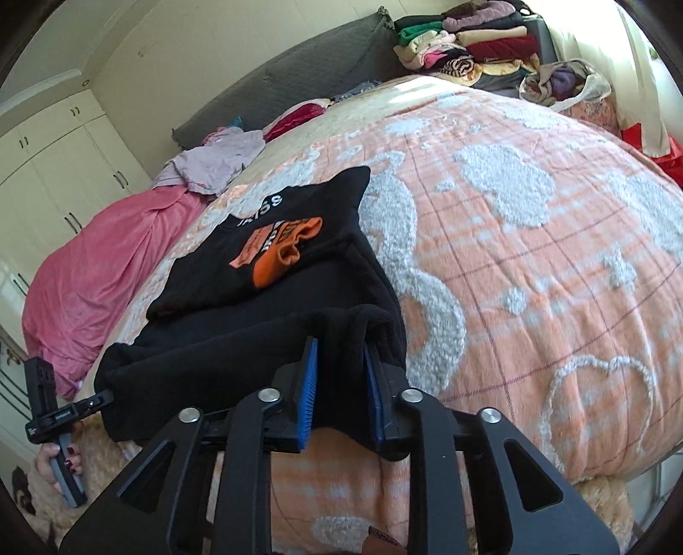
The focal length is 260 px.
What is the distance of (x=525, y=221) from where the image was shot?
0.543 feet

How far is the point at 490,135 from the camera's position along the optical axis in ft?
0.938

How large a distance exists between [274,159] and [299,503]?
1008mm

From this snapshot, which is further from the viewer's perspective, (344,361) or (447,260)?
(447,260)

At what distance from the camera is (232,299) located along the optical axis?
26.2 cm

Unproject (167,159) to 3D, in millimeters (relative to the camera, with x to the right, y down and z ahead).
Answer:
(-1871, -1313, 2177)

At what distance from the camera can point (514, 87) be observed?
3.163 feet

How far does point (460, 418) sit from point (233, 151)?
1.604 meters

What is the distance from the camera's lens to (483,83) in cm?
102.0

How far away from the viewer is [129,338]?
0.411 metres

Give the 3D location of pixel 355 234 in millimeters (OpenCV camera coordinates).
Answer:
(13, -40, 224)

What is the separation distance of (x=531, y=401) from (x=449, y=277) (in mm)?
99

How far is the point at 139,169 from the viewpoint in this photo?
86.16 inches

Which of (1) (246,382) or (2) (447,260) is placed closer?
(1) (246,382)

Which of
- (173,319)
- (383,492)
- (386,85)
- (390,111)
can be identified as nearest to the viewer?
(383,492)

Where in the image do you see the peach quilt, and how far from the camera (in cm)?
(534, 265), 14.1 cm

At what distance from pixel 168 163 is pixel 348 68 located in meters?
1.494

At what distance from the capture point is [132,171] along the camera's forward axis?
2.081 meters
